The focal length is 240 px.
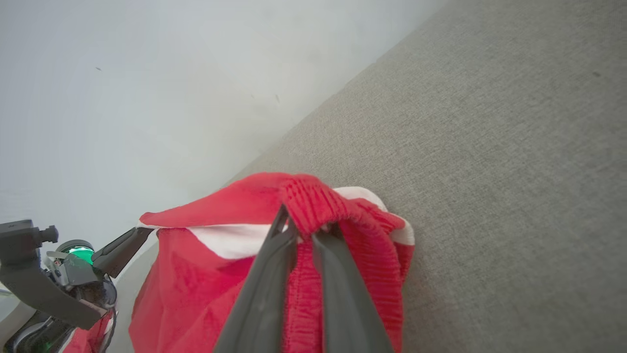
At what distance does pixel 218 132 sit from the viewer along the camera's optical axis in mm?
464

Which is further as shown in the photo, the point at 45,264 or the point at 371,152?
the point at 45,264

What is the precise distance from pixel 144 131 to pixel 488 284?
21.18 inches

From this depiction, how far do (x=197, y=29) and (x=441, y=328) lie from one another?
42.7 cm

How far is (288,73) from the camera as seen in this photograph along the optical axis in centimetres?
39.9

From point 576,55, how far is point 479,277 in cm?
12.8

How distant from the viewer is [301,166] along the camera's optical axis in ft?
0.719

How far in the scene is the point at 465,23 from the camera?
18.5cm

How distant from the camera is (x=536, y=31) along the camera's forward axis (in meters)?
0.139

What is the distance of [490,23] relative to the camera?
0.547 feet

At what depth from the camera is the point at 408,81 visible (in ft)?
0.621

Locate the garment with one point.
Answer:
[185, 285]

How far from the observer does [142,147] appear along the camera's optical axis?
1.538 ft

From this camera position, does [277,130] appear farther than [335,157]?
Yes

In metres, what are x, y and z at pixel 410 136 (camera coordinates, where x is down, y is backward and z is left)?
(-0.026, -0.157, -0.065)

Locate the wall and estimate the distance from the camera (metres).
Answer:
(147,98), 0.400 metres

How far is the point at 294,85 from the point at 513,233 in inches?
15.07

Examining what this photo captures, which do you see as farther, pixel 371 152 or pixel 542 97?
pixel 371 152

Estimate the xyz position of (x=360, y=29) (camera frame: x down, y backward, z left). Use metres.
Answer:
(-0.225, -0.363, -0.074)
